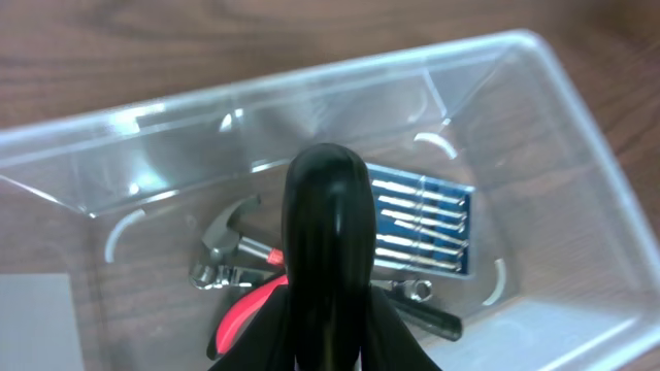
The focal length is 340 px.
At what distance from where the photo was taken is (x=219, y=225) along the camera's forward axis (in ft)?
0.757

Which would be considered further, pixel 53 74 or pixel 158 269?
pixel 53 74

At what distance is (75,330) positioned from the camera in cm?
20.3

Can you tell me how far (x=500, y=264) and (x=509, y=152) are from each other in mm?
92

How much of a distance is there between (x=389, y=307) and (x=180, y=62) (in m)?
0.263

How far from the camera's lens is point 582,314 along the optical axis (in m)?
0.205

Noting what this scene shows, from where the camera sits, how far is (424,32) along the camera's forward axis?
0.322 metres

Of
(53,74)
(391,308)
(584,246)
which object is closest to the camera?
(391,308)

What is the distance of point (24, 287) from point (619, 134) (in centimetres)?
48.3

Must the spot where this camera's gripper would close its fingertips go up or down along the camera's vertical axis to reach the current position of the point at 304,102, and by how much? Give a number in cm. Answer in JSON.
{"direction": "up", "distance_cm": 8.0}

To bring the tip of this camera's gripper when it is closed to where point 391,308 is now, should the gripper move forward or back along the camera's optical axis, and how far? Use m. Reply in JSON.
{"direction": "back", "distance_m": 0.017}

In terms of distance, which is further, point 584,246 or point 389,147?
point 389,147

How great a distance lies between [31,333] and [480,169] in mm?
313

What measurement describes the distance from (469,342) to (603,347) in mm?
93

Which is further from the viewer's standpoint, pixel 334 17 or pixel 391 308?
pixel 334 17

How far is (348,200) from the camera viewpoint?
8.2 centimetres

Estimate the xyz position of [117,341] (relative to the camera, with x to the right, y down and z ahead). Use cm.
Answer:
(-13.5, 9.8, 20.8)

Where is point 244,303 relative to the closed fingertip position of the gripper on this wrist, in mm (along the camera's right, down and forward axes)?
(-55, 41, 116)

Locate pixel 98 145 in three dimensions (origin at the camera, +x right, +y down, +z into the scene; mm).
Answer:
(-113, -19, 159)

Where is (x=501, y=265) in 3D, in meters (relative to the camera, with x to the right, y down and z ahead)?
(0.137, 0.064, 0.270)

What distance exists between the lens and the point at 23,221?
21.6cm

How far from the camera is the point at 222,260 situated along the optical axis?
226mm

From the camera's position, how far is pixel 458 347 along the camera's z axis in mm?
245

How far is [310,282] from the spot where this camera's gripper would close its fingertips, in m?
0.017

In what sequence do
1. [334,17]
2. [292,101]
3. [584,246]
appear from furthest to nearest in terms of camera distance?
1. [334,17]
2. [584,246]
3. [292,101]

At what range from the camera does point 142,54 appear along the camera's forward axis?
0.261 meters

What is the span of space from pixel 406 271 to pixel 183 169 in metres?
0.172
